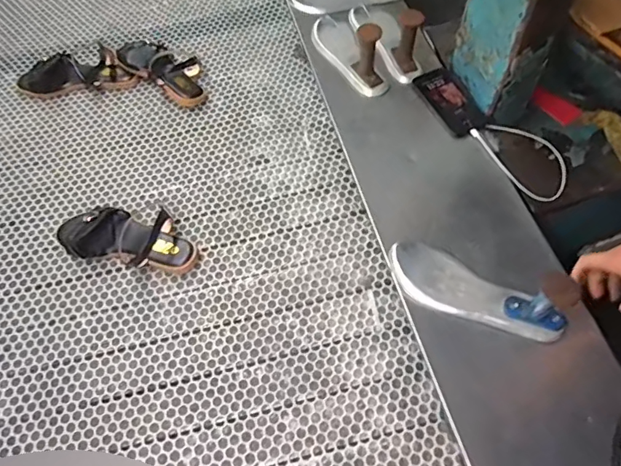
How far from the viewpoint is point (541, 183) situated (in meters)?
0.790

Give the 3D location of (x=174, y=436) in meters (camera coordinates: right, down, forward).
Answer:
(-0.176, 0.264, 0.611)

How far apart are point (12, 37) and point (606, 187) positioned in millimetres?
1221

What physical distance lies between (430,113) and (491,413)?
1.637ft

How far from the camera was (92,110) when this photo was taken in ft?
3.000

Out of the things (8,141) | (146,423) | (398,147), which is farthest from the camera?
(8,141)

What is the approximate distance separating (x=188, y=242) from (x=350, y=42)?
512 mm

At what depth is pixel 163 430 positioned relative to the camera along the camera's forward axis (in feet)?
2.018

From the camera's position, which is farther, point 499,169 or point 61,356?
point 499,169

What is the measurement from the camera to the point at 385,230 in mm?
715

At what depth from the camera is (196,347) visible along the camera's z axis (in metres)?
0.670

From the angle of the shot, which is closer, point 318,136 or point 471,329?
point 471,329

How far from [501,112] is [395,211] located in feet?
0.900

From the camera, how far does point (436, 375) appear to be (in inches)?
23.56

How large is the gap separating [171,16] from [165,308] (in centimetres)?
70.1

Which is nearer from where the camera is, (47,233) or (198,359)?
(198,359)

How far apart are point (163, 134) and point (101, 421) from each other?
1.660 ft

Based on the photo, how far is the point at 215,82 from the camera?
37.00 inches

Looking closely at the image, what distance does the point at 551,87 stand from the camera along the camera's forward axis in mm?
879

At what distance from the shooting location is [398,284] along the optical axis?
2.192 feet

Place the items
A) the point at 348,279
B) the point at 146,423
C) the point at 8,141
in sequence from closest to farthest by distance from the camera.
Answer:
1. the point at 146,423
2. the point at 348,279
3. the point at 8,141

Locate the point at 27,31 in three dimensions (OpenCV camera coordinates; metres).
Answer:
(-0.618, -0.440, 1.029)

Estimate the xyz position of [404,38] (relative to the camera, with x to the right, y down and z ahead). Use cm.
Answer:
(17.1, -35.5, 85.9)
